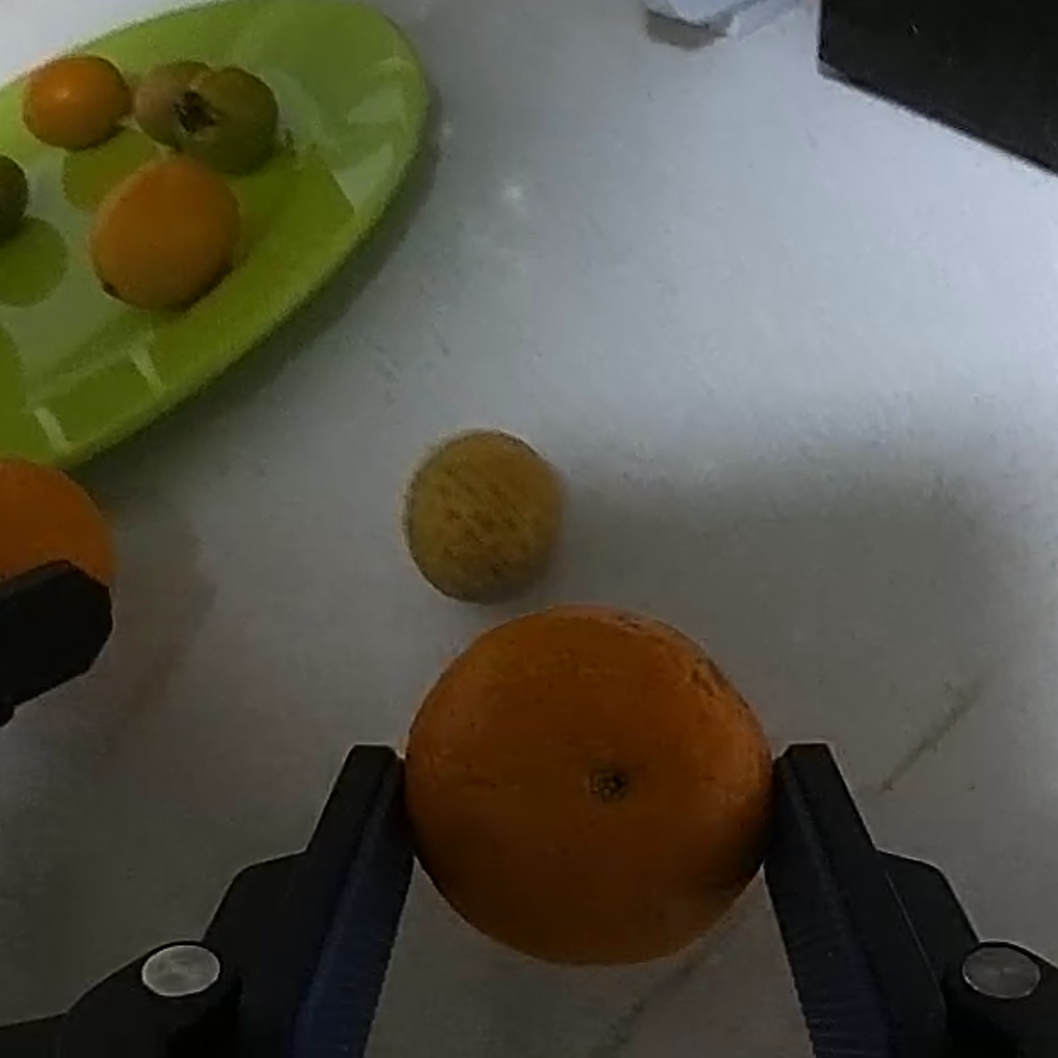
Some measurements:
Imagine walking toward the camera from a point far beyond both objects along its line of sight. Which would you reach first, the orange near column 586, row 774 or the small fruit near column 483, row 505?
The small fruit
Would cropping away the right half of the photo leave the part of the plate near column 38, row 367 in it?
Yes
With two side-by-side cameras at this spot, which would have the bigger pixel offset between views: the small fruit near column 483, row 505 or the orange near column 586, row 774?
The orange
